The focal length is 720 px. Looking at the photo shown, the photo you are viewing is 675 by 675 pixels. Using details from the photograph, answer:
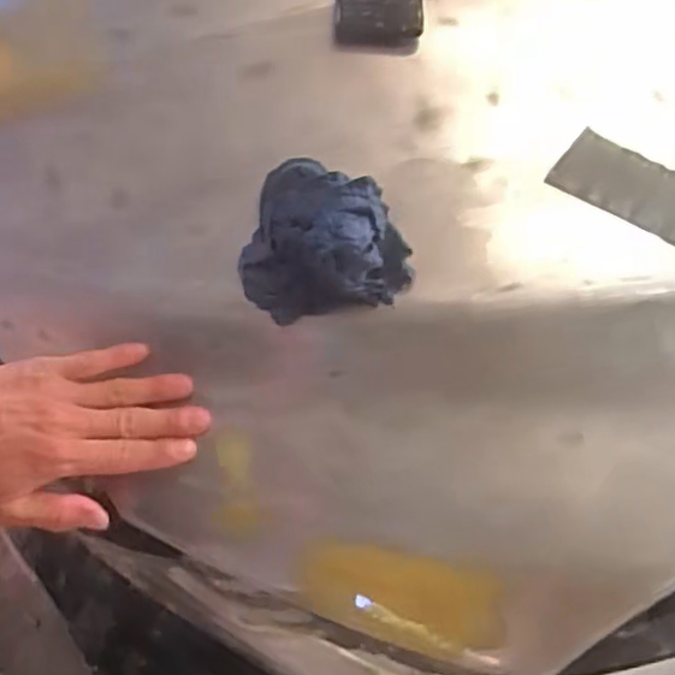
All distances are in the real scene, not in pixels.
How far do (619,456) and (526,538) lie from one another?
83 millimetres

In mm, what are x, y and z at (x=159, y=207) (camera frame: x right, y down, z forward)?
(-143, -104, 557)

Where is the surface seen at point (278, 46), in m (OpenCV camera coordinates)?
(-0.052, -0.256, 0.601)

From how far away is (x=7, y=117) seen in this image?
0.59 metres

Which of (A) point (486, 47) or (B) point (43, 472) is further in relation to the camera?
(A) point (486, 47)

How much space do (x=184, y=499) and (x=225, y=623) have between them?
276 millimetres

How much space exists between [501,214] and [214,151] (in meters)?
0.23

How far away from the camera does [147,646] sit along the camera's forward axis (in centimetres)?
79.7

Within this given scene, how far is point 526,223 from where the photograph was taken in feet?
1.80

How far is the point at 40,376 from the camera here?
485 millimetres

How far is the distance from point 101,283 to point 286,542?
0.761 ft

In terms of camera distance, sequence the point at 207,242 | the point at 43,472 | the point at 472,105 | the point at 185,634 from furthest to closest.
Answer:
1. the point at 185,634
2. the point at 472,105
3. the point at 207,242
4. the point at 43,472

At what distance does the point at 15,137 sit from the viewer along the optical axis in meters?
0.58

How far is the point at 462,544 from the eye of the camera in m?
0.49

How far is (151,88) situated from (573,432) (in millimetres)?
431

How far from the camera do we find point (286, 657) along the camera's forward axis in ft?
2.35

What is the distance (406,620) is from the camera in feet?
1.64

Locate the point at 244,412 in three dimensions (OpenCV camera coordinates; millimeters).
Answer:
(-67, 51, 514)

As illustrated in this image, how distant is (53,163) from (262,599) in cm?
44.3

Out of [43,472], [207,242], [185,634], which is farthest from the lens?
[185,634]

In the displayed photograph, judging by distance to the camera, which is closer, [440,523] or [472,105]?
[440,523]

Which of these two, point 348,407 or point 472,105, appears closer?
point 348,407

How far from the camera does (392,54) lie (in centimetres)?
60.9
